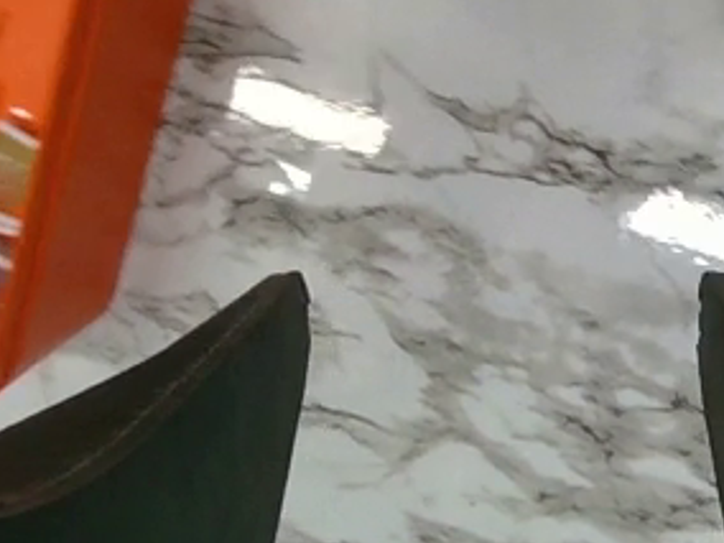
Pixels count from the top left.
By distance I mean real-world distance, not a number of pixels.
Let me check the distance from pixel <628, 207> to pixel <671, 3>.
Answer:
roughly 2.3 inches
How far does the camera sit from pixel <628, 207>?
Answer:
roughly 11.1 inches
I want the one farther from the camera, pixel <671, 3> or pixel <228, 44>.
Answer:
pixel <228, 44>
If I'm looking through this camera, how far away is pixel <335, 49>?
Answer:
roughly 11.5 inches
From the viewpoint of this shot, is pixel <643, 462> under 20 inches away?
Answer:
yes
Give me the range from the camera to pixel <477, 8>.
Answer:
roughly 10.8 inches
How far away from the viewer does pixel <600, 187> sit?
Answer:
roughly 11.1 inches
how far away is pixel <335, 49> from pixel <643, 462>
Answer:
roughly 6.2 inches
